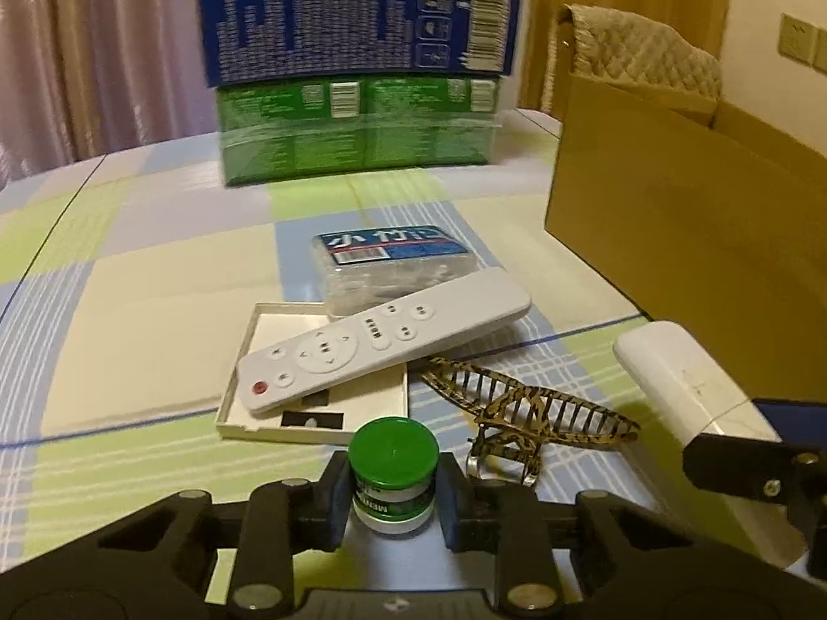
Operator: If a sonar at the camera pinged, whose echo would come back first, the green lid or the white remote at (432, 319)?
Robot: the green lid
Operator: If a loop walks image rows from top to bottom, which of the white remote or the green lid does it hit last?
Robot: the green lid
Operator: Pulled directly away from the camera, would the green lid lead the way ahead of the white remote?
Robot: no
